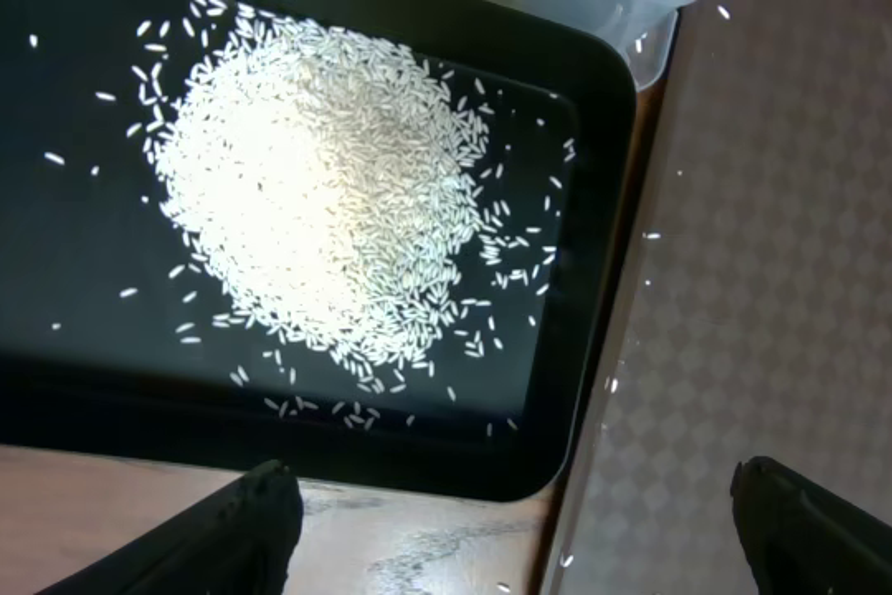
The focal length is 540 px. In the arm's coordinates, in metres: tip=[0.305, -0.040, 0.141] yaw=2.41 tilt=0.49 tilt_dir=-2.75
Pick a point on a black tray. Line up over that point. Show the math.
Black tray: pixel (99, 387)
Where the gripper would land: (434, 367)
Error right in the picture ≈ -0.135 m
Error up in the picture ≈ -0.005 m
Picture right, in the arm's axes = (cos(yaw), sin(yaw)) = (cos(2.41), sin(2.41)) = (-0.744, 0.668)
Picture up, in the arm's axes = (-sin(yaw), cos(yaw)) = (-0.668, -0.744)
Move = error right × picture right + error up × picture up = -0.135 × (-0.744, 0.668) + (-0.005) × (-0.668, -0.744) = (0.104, -0.086) m
Target = tip + move = (0.305, -0.040) + (0.104, -0.086) = (0.409, -0.126) m
Length of the move = √(0.104² + (-0.086)²) = 0.135 m
Lined up before the move (within 0.02 m)? 0.135 ≥ 0.02, so no
